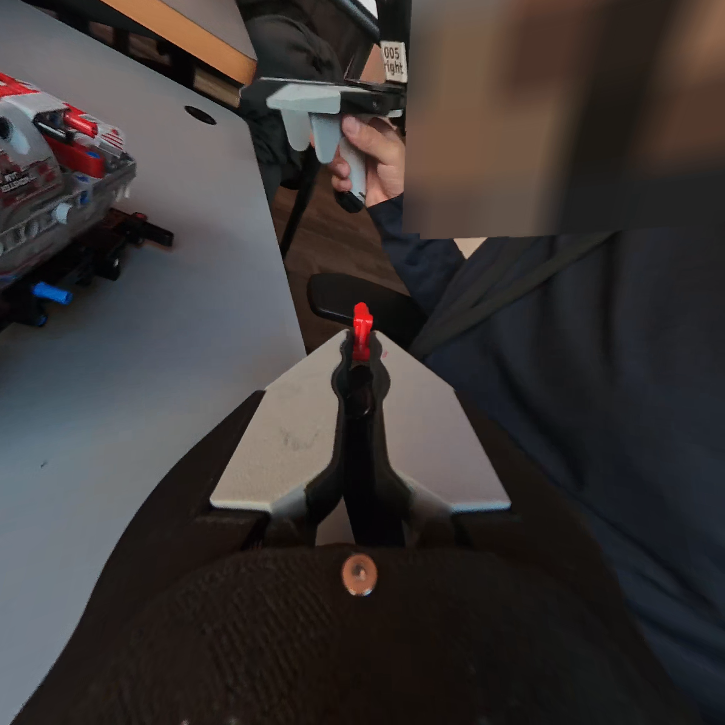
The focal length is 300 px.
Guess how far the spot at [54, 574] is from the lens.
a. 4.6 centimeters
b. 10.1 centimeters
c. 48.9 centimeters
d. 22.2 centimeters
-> b
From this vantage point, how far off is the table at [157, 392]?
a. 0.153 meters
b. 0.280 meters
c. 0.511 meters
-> a
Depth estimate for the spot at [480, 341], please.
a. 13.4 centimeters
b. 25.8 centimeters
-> b
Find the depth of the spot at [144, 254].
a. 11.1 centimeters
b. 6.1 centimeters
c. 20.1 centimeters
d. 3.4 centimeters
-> c
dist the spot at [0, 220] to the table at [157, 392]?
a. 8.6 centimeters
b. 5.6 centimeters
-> a
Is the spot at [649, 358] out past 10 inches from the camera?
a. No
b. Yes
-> a
